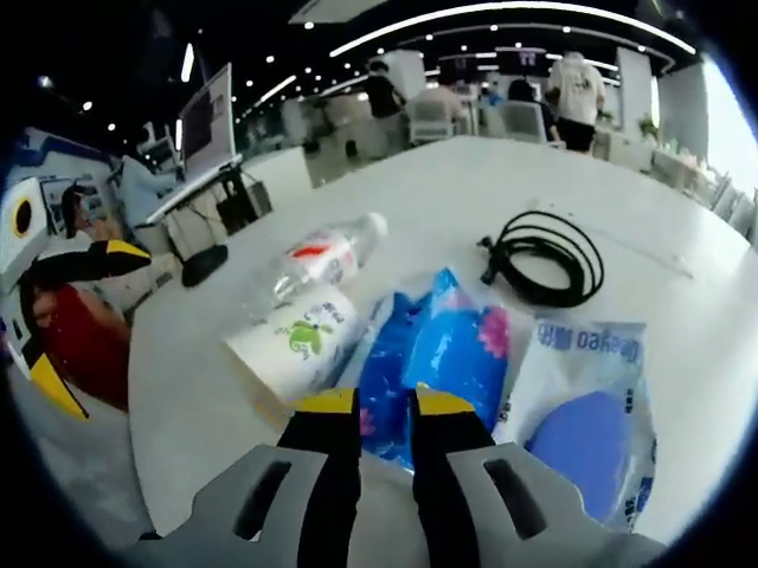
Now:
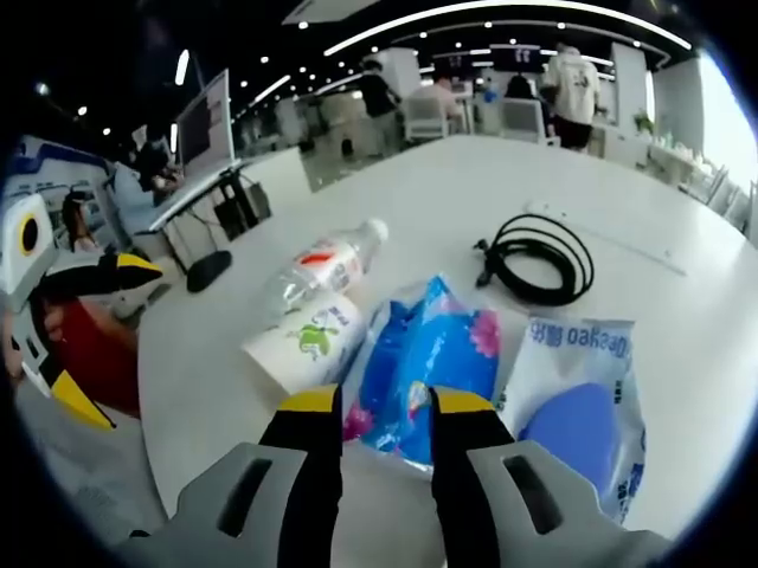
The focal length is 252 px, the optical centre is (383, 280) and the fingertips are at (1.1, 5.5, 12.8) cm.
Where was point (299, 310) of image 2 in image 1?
[289, 305]
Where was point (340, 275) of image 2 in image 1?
[334, 269]
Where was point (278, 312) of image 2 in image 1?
[268, 307]
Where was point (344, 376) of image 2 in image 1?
[337, 376]
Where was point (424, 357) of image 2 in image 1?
[429, 356]
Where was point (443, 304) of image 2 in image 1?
[452, 298]
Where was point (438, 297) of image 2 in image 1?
[447, 291]
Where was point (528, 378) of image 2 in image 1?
[535, 383]
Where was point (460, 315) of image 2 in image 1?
[468, 311]
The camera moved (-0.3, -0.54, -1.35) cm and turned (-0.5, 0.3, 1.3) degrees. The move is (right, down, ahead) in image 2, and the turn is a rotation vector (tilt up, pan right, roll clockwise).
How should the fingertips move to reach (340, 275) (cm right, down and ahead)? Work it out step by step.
Match in image 1: (334, 269)
Lens distortion: small
With the camera's turn undone = (334, 269) rotated by (0.5, -0.3, -1.3) degrees = (332, 268)
Disparity in x = 332 − 340 = -8 px, too small to triangulate
Estimated depth ≈ 22.8 cm
Right of the camera = (x − centre x) × depth / focal length = (340 − 383) × 22.8 / 252 = -3.9 cm
Down from the camera = (y − centre y) × depth / focal length = (275 − 280) × 22.8 / 252 = -0.5 cm
Offset = (right, down, depth) − fingertips = (-3.9, -0.5, 22.8) − (1.1, 5.5, 12.8) = (-5.0, -6.0, 10.0) cm
Between the fingers? no
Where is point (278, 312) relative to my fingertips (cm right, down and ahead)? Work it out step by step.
Match in image 1: (268, 307)
Lens distortion: too large to triangulate
Estimated depth ≈ 19.4 cm
Right of the camera ≈ -8.6 cm
Down from the camera ≈ 2.7 cm
Offset = (right, down, depth) − fingertips = (-8.6, 2.7, 19.4) − (1.1, 5.5, 12.8) = (-9.7, -2.8, 6.6) cm
Between the fingers? no
